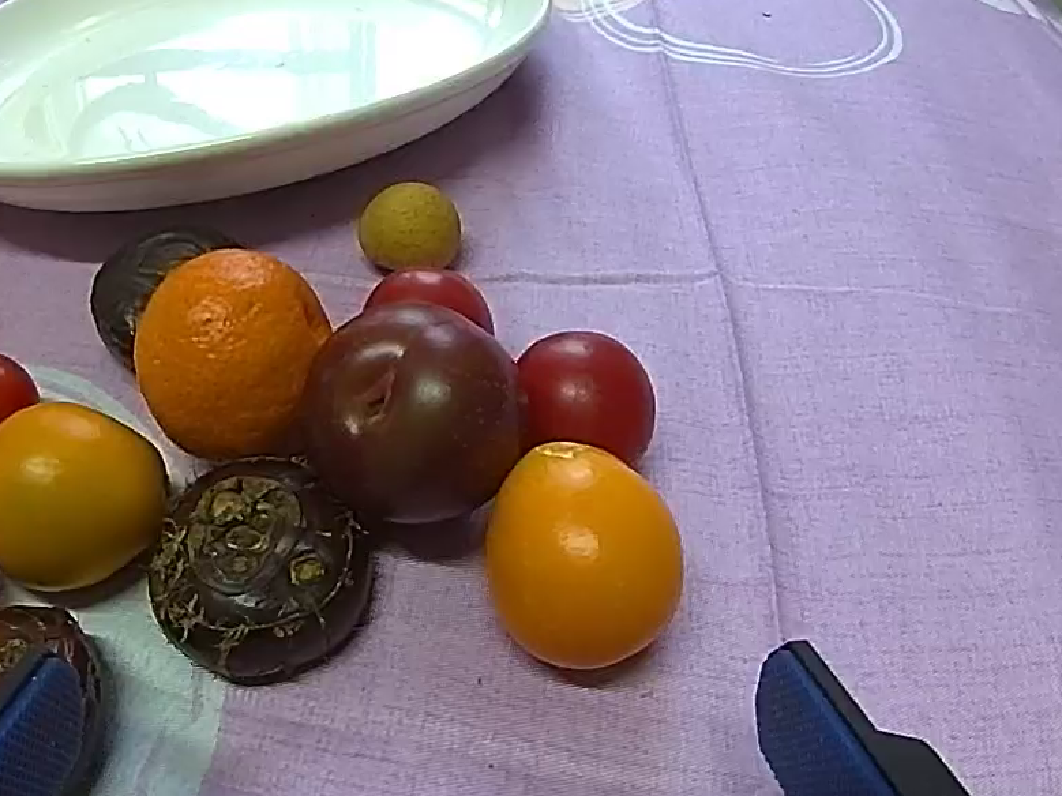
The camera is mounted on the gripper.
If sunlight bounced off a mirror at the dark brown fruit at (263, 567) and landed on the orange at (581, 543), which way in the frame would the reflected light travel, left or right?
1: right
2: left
1: right

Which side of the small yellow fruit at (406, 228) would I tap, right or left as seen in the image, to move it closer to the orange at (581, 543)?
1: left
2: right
1: left

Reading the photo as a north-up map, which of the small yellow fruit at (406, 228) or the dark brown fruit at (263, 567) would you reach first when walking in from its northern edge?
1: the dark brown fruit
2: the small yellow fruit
2: the small yellow fruit

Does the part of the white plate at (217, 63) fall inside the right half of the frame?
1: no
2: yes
1: no

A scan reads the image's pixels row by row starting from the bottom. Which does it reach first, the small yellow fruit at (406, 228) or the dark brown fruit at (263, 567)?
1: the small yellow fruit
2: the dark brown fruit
2: the dark brown fruit

